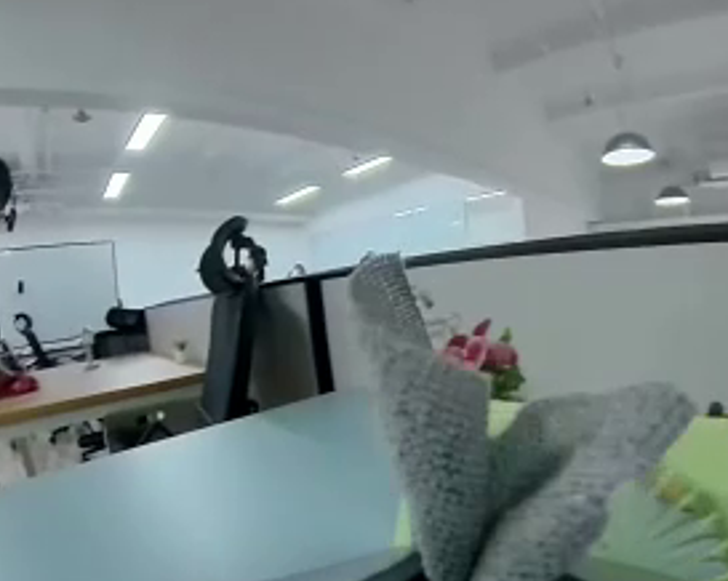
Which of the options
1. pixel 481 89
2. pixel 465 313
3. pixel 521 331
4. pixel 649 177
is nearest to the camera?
pixel 521 331

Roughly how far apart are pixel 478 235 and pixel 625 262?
523.4 cm

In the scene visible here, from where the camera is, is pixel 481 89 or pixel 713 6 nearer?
pixel 713 6

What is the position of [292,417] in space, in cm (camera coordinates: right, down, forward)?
(-12.9, 21.4, 68.3)

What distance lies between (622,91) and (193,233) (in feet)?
20.394

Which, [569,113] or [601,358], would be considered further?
[569,113]

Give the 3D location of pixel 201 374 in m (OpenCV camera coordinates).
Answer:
(-0.542, 0.264, 1.320)

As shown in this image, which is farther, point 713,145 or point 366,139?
point 713,145

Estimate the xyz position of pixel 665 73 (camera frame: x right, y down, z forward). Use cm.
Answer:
(317.5, -259.5, 343.4)

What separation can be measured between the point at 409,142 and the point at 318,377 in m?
3.226

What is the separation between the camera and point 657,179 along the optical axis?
5141 mm

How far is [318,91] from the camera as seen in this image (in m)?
3.098

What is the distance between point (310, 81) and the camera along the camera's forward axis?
303.9cm

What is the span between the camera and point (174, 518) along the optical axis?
38.1 centimetres

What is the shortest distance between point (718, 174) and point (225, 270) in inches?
249.66

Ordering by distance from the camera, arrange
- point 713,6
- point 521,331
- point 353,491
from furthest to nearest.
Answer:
point 713,6 > point 521,331 > point 353,491

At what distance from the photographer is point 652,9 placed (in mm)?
2723

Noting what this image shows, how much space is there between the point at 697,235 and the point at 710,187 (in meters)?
6.347

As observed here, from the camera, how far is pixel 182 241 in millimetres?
6125

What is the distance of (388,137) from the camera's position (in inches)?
137.89

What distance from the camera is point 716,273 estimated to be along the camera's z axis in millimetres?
329

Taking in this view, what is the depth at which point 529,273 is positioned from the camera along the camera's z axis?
1.694ft

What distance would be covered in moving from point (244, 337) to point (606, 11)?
429.0cm
